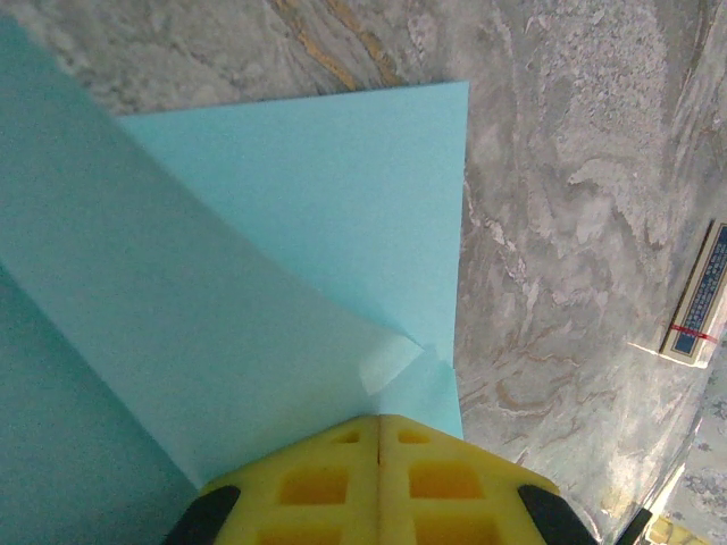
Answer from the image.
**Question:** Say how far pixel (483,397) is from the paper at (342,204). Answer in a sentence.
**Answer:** distance from pixel (483,397) to the paper at (342,204) is roughly 7.9cm

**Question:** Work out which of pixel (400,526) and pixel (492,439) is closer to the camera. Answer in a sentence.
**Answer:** In this photo, of pixel (400,526) and pixel (492,439), the one closer to the camera is pixel (400,526).

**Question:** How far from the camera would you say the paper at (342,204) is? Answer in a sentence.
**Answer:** Looking through the camera, the paper at (342,204) is about 7.1cm away.

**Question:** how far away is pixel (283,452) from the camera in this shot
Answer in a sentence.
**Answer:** Along the camera's viewing axis, pixel (283,452) is 7.4cm out.

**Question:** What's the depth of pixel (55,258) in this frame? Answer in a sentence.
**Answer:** The camera is separated from pixel (55,258) by 4.7cm.

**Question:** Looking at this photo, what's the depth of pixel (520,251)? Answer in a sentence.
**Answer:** From where the picture was taken, pixel (520,251) is about 11.5cm away.

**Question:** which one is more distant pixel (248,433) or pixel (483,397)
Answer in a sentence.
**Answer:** Given pixel (248,433) and pixel (483,397), the farther one from the lens is pixel (483,397).

